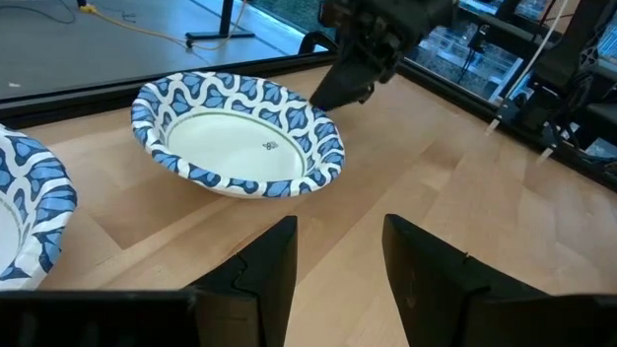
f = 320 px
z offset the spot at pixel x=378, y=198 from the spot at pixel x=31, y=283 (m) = 0.190
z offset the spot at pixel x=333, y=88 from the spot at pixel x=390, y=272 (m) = 0.228
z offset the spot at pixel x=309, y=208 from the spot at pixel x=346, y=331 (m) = 0.076
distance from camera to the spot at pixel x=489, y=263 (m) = 0.299
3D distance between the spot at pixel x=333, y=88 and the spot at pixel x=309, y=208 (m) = 0.127
